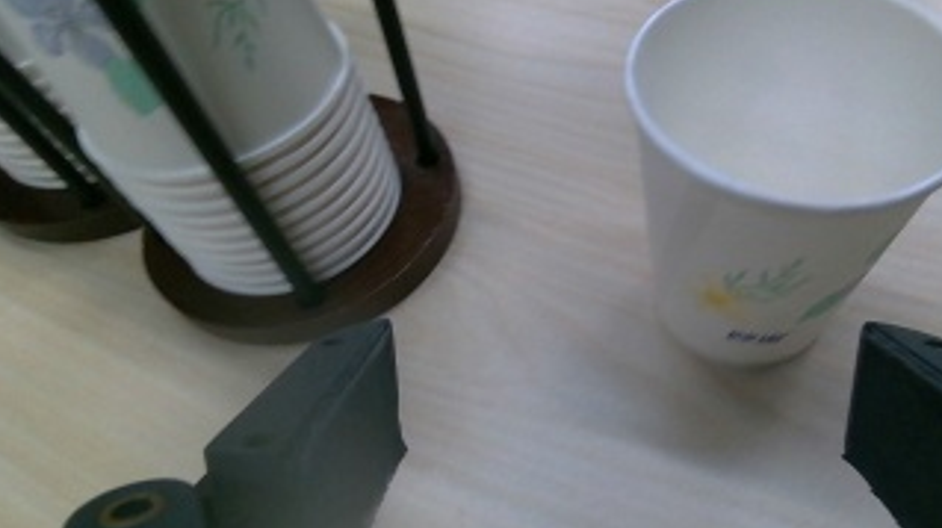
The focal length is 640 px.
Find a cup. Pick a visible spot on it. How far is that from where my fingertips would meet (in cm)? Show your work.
Where the fingertips would meet: pixel (616, 355), depth ≈ 11.2 cm
Cup: pixel (807, 95), depth ≈ 16.4 cm
Forward = object depth - fingertip depth = 16.4 - 11.2 = 5.2 cm
Right of the fingertips ≈ 5.3 cm
Down from the fingertips ≈ -6.4 cm
Total distance = sqrt(forward^2 + right^2 + down^2) = sqrt(5.2^2 + 5.3^2 + (-6.4)^2) = 9.8 cm
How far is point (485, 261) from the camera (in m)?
0.21
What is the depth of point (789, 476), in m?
0.17
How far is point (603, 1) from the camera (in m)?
0.28
